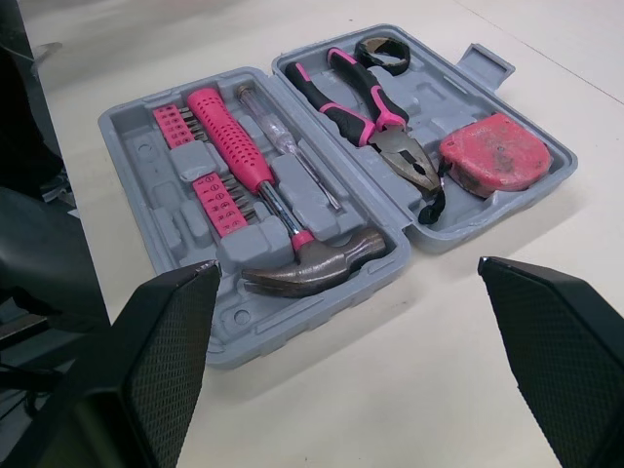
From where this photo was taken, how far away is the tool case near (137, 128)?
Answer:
26.8 centimetres
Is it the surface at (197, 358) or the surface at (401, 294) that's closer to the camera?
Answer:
the surface at (197, 358)
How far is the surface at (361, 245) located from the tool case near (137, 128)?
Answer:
18.0 centimetres
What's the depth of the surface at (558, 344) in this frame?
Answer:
7.0 centimetres
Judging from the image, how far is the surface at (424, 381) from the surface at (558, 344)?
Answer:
11.6 centimetres
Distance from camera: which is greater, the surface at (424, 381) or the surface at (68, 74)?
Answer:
the surface at (68, 74)
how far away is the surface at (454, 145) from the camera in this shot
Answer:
24.3 centimetres
